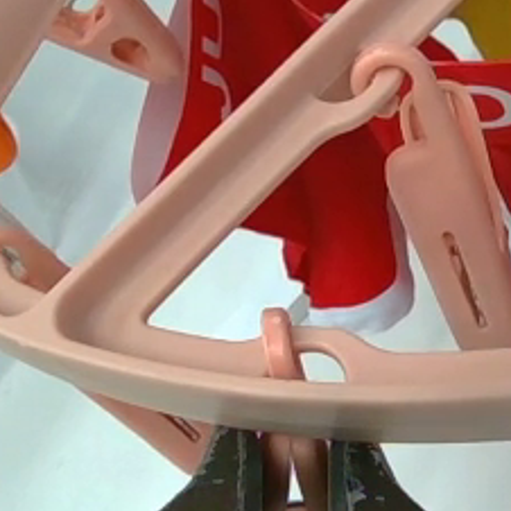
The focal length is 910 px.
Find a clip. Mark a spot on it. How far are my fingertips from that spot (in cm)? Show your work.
Where the fingertips would meet: pixel (301, 427), depth ≈ 14.9 cm
Clip: pixel (442, 177), depth ≈ 12.8 cm
Forward = object depth − fingertip depth = 12.8 − 14.9 = -2.1 cm
Right of the fingertips ≈ 2.0 cm
Down from the fingertips ≈ -3.8 cm
Distance = √(forward² + right² + down²) = √((-2.1)² + 2.0² + (-3.8)²) = 4.8 cm
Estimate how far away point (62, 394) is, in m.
0.595
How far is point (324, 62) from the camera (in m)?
0.129
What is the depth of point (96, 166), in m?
0.695
